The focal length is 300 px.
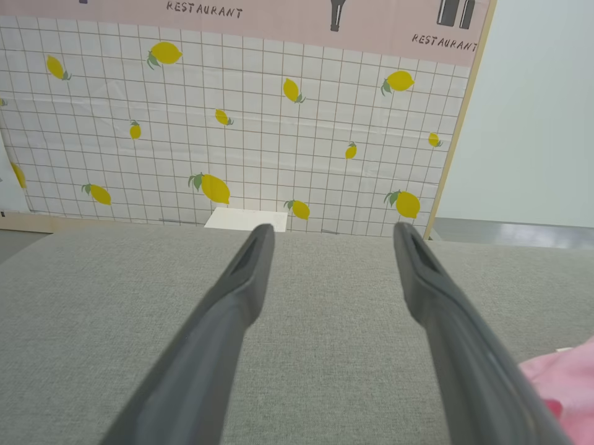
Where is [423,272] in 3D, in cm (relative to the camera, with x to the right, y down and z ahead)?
(3.6, 1.4, 8.4)

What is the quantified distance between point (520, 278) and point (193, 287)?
38.4cm

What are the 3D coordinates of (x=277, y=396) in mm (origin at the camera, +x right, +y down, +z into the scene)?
(-14, 122, 217)

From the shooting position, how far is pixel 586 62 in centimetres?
82.9

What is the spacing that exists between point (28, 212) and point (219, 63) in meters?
0.769

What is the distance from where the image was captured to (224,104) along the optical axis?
792 millimetres

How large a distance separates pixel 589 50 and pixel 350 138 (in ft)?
2.654

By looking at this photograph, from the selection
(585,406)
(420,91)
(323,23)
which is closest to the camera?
(585,406)

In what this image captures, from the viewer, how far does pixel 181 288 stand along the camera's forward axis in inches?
12.33

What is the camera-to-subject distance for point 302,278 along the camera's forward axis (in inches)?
13.11

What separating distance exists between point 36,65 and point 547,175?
5.223 feet

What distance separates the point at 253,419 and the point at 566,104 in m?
1.255

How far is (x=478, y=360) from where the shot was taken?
0.061 m

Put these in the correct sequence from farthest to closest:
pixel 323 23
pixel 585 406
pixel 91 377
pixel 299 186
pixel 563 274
pixel 299 186 → pixel 323 23 → pixel 563 274 → pixel 91 377 → pixel 585 406

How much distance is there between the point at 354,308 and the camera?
0.293 meters

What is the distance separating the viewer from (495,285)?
33.6cm

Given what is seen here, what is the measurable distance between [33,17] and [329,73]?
0.709 m

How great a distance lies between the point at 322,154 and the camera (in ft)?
2.789

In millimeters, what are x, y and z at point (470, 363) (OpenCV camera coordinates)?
(36, 30, 61)

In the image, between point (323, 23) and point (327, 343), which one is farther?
point (323, 23)

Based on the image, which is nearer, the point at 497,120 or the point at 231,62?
the point at 231,62

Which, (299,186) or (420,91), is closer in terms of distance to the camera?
(420,91)

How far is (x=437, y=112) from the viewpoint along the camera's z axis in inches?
30.88
